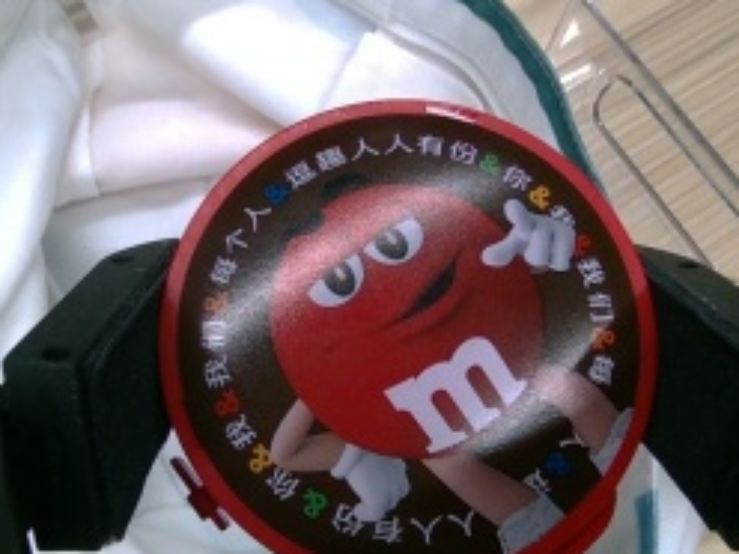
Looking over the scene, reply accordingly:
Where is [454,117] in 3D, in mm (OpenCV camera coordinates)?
(11, -21, 88)

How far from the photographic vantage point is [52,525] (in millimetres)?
72

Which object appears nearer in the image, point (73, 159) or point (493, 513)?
point (493, 513)

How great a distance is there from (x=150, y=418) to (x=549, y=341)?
53 millimetres

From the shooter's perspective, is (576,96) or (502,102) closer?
(502,102)

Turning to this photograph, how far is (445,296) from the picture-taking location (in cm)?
8.5

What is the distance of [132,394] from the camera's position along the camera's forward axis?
0.078 meters

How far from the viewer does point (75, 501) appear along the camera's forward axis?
0.071 meters

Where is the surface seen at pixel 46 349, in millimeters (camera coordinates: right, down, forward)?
(-36, 8, 71)

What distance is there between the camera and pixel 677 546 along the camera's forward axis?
195 mm

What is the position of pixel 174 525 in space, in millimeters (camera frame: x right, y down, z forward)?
(-70, 89, 228)

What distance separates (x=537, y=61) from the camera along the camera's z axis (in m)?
0.212

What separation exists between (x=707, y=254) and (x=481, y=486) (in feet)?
0.804

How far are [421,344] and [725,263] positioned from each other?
0.248 meters

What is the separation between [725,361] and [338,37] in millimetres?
211

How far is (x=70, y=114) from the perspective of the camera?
245mm

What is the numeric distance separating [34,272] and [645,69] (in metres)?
0.278

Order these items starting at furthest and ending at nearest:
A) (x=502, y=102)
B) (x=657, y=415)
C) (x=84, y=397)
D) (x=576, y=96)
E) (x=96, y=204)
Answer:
(x=576, y=96) > (x=96, y=204) > (x=502, y=102) > (x=657, y=415) > (x=84, y=397)

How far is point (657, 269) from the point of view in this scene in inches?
3.69

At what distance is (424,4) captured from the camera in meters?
0.231

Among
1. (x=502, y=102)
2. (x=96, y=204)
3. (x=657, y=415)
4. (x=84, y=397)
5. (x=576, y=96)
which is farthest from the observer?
(x=576, y=96)

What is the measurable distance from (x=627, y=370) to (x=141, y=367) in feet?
0.205

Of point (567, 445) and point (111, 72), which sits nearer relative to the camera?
point (567, 445)
